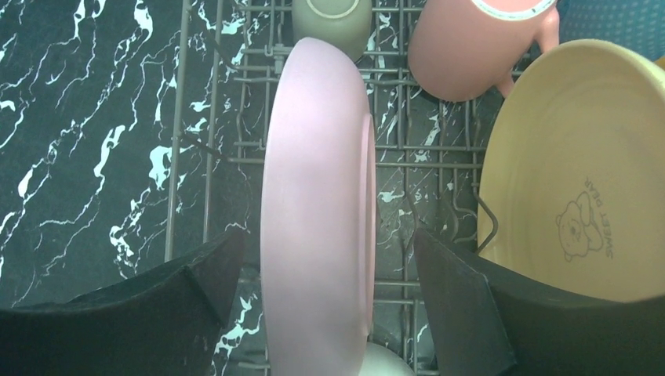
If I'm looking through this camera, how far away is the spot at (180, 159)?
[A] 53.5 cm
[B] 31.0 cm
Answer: [B] 31.0 cm
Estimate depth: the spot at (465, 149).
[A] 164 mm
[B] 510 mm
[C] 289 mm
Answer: [C] 289 mm
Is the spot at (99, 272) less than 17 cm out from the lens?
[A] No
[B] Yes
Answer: [A] No
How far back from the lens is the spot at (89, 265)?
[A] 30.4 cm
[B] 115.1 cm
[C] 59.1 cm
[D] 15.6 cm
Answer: [A] 30.4 cm
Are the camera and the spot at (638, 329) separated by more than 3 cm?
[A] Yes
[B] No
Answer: [A] Yes
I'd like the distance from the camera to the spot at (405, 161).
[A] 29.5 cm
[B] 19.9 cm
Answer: [A] 29.5 cm
